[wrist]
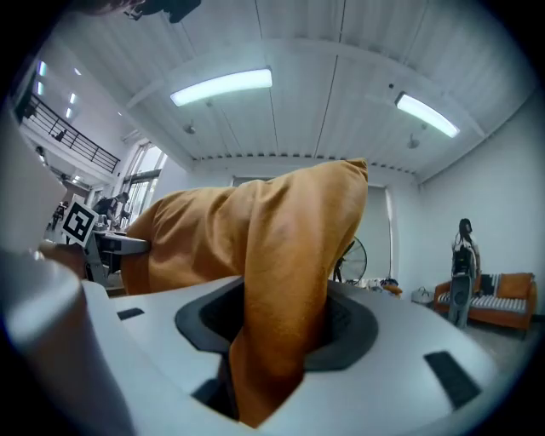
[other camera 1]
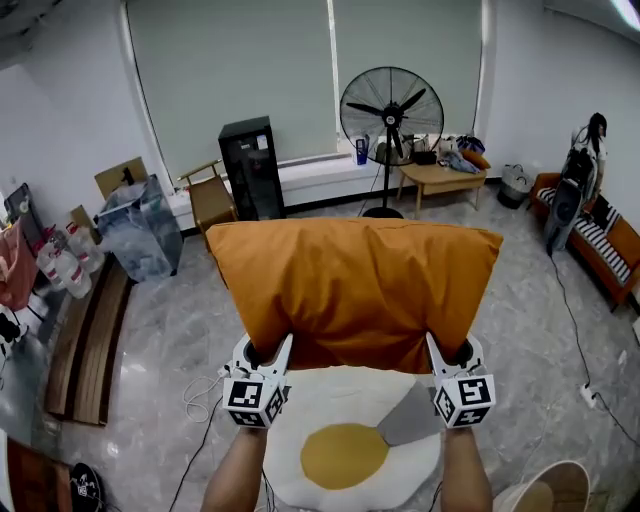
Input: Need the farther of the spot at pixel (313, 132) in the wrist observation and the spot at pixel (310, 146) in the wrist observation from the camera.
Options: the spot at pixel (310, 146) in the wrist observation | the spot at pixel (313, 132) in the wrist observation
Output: the spot at pixel (310, 146) in the wrist observation
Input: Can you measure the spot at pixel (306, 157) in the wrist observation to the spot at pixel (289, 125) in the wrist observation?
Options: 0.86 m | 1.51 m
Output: 0.86 m
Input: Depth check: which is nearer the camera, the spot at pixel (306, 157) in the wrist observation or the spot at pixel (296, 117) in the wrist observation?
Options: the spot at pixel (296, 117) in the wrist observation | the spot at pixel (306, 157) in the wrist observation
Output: the spot at pixel (296, 117) in the wrist observation
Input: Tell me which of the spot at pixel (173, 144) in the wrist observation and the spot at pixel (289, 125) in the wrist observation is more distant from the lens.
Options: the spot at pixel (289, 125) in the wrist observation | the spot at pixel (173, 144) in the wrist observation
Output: the spot at pixel (173, 144) in the wrist observation
